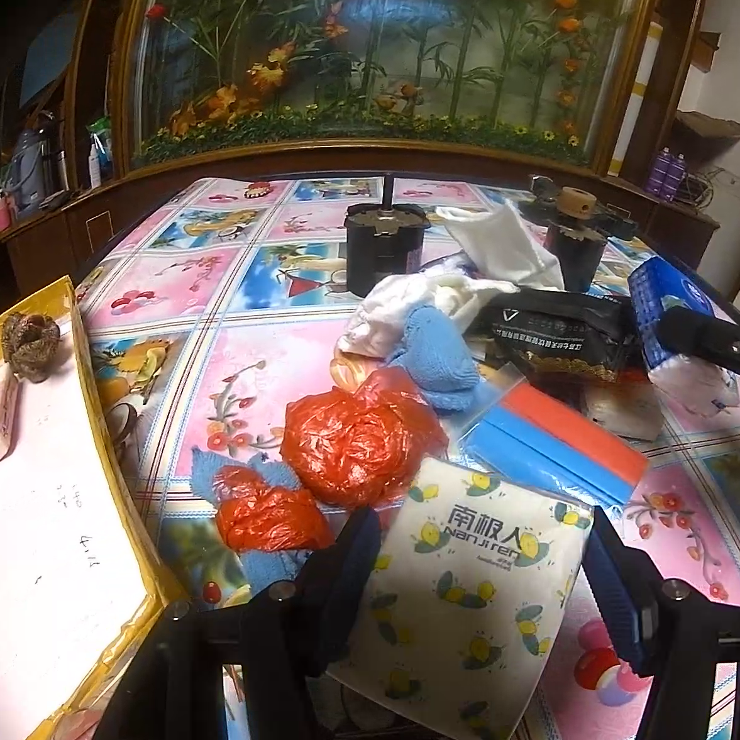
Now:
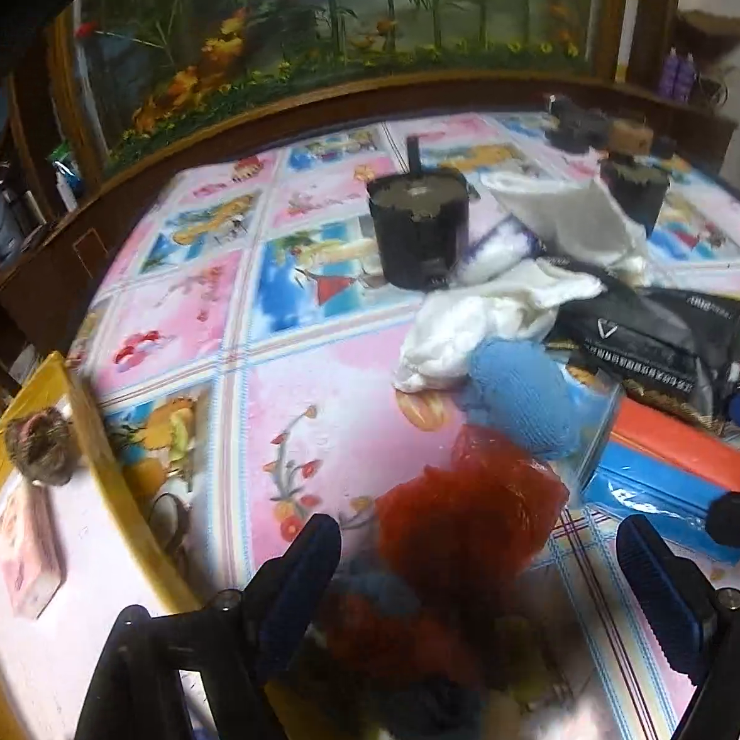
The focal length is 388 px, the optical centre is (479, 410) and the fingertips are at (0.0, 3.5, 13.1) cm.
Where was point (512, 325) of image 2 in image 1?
[445, 309]
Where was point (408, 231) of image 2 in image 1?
[369, 246]
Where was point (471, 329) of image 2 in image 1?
[403, 297]
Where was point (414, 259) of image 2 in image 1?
[370, 269]
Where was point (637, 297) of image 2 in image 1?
[538, 293]
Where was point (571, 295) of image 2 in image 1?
[492, 286]
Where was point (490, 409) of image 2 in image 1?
[401, 356]
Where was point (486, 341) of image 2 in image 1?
[415, 307]
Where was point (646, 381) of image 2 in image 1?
[541, 350]
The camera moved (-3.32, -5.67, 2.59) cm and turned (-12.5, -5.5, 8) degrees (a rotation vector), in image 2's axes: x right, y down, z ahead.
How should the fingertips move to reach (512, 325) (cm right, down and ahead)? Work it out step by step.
Match in image 1: (445, 309)
Lens distortion: small
Without the rotation = (445, 309) rotated by (12.5, 5.5, -8) degrees = (460, 216)
Parallax in y = 216 - 325 = -109 px
Pixels from centre = 216 - 410 = -194 px
Depth = (focal length · move down - pixels from centre · move ahead) / parallax = (388 · (-5.67) - (-194) · 2.59) / (-109) = (-2199.96 - (-502.46)) / (-109) = -1697.5 / (-109) = 15.6 cm
Right of the camera = (x - centre x) · depth / focal length = (512 - 479) · 15.6 / 388 = 1.3 cm
Down from the camera = (y - centre y) · depth / focal length = (325 - 410) · 15.6 / 388 = -3.4 cm
From the fingertips = (right, down, depth) - fingertips = (1.3, -3.4, 15.6) - (0.0, 3.5, 13.1) = (1.3, -6.9, 2.5) cm
Between the fingers? no
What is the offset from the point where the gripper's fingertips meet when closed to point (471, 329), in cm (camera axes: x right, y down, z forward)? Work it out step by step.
Match in image 1: (403, 297)
Lens distortion: small
Without the rotation = (403, 297) rotated by (12.5, 5.5, -8) degrees = (414, 211)
Parallax in y = 211 - 329 = -118 px
Pixels from centre = 211 - 410 = -199 px
Depth = (focal length · move down - pixels from centre · move ahead) / parallax = (388 · (-5.67) - (-199) · 2.59) / (-118) = (-2199.96 - (-515.41)) / (-118) = -1684.55 / (-118) = 14.3 cm
Right of the camera = (x - centre x) · depth / focal length = (471 - 479) · 14.3 / 388 = -0.3 cm
Down from the camera = (y - centre y) · depth / focal length = (329 - 410) · 14.3 / 388 = -3.0 cm
From the fingertips = (right, down, depth) - fingertips = (-0.3, -3.0, 14.3) - (0.0, 3.5, 13.1) = (-0.3, -6.5, 1.2) cm
Between the fingers? no
